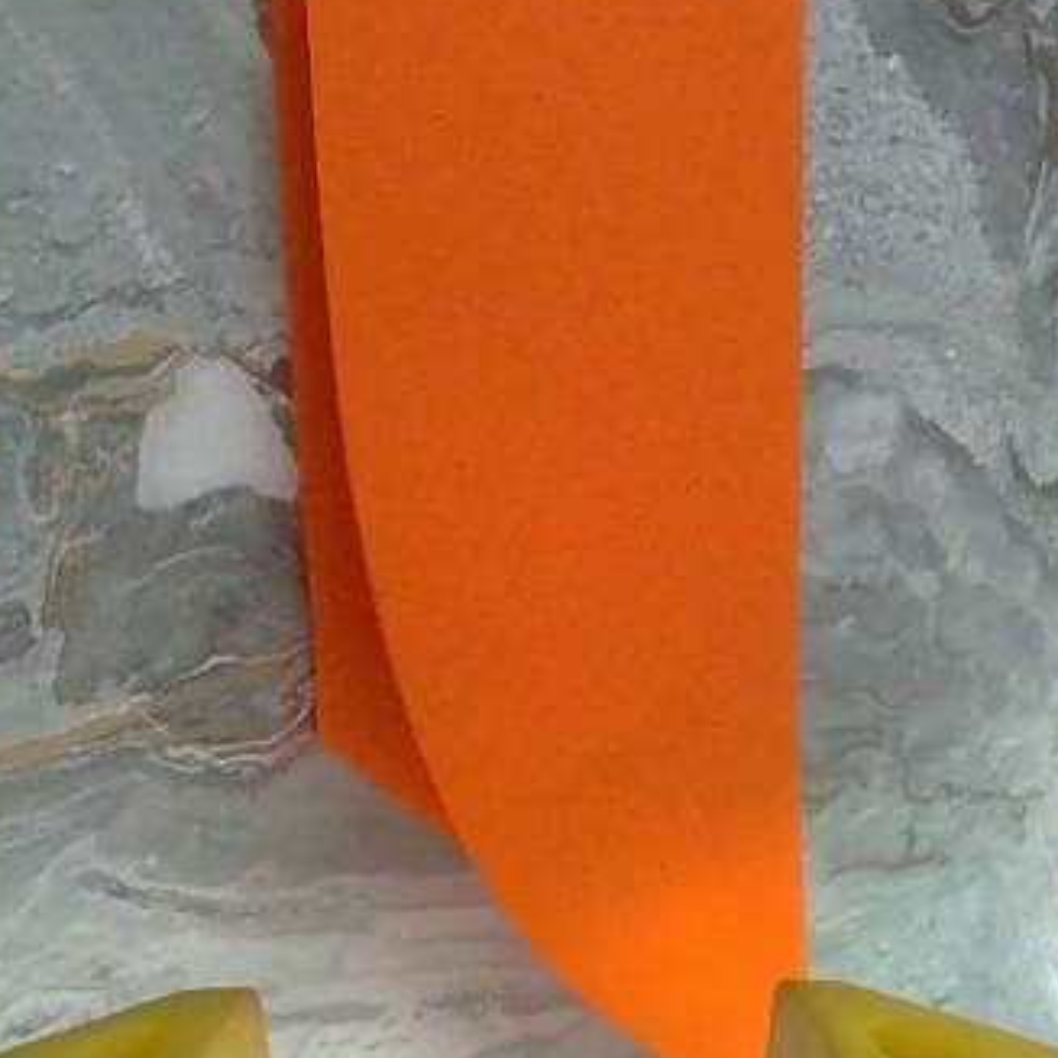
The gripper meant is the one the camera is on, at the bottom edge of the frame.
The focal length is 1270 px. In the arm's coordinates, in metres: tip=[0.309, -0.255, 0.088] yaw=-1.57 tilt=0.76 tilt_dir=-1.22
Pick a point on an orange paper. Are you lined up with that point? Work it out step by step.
Orange paper: at (538, 124)
Where the gripper would land, going straight down: (91, 780)
Offset right in the image ≈ 0.065 m
Offset up in the image ≈ 0.078 m
Image right, in the arm's axes = (cos(yaw), sin(yaw)) = (cos(-1.57), sin(-1.57)) = (0.001, -1.000)
Image up, in the arm's axes = (-sin(yaw), cos(yaw)) = (1.000, 0.001)
Move = offset right × image right + offset up × image up = 0.065 × (0.001, -1.000) + 0.078 × (1.000, 0.001) = (0.078, -0.065) m
Target = tip + move = (0.309, -0.255) + (0.078, -0.065) = (0.387, -0.320) m
Length of the move = √(0.078² + (-0.065)²) = 0.102 m
Lined up (within 0.02 m)? 0.102 ≥ 0.02, so no
